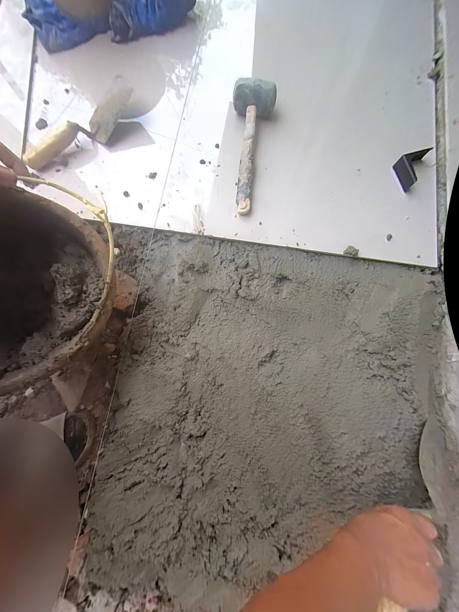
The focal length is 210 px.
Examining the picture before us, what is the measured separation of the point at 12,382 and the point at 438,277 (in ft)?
2.512

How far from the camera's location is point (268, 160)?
0.474 m

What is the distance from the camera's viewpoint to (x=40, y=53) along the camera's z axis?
57.9 cm

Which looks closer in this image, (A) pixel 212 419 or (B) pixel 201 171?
(A) pixel 212 419

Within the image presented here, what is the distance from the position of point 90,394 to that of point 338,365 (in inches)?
19.71

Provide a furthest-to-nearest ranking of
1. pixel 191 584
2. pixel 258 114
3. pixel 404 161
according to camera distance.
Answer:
pixel 258 114, pixel 404 161, pixel 191 584

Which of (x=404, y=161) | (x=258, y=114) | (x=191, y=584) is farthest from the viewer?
(x=258, y=114)

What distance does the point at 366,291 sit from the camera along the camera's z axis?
16.87 inches

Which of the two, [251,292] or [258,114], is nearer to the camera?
[251,292]

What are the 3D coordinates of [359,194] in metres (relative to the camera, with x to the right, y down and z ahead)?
(0.290, -0.248, 0.468)

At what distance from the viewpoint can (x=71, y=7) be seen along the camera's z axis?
612 millimetres

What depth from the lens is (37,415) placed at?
0.445m

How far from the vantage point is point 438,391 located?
1.287 feet

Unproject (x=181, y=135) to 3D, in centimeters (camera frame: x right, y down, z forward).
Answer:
(-11.7, -41.4, 50.9)

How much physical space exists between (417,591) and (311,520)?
0.153 meters

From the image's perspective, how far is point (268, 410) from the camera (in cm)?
38.6

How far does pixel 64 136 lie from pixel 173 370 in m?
0.589

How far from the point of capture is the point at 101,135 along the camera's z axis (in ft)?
1.618

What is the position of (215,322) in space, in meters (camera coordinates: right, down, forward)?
(-0.028, 0.034, 0.425)

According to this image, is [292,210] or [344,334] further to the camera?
[292,210]

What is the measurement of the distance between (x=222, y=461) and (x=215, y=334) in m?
0.224

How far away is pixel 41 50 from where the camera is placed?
57.2 cm
